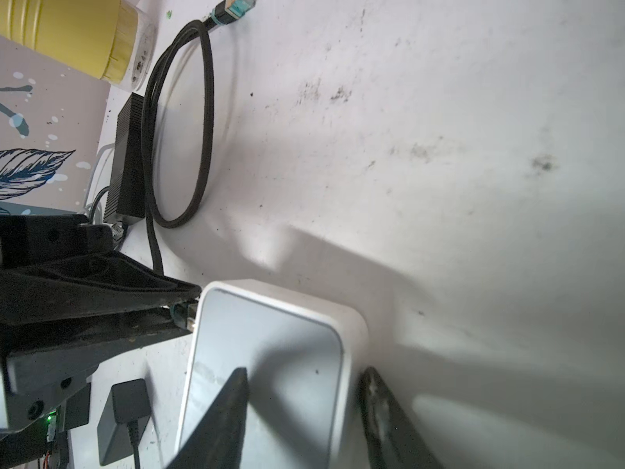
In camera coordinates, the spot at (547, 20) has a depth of 8cm.
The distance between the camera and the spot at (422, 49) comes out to 10cm.
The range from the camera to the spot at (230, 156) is 18cm.
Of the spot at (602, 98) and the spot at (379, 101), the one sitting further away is the spot at (379, 101).
